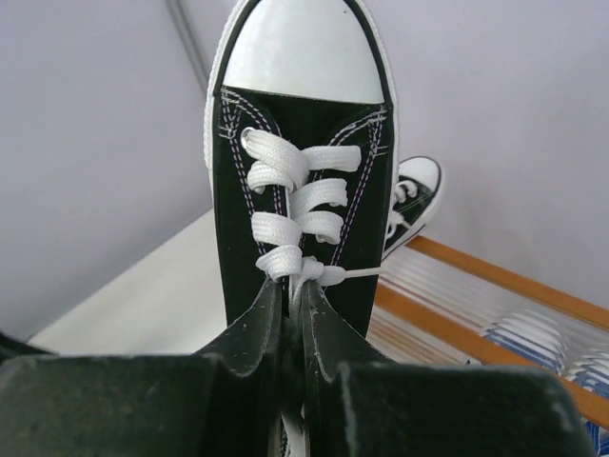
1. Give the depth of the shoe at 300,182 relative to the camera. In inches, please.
5.6 in.
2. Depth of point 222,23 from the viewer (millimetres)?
708 mm.
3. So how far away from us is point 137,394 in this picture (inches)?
1.2 in.
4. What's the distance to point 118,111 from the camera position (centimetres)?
78.2 cm.
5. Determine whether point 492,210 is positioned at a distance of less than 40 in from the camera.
Yes.
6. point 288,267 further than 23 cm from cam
No.
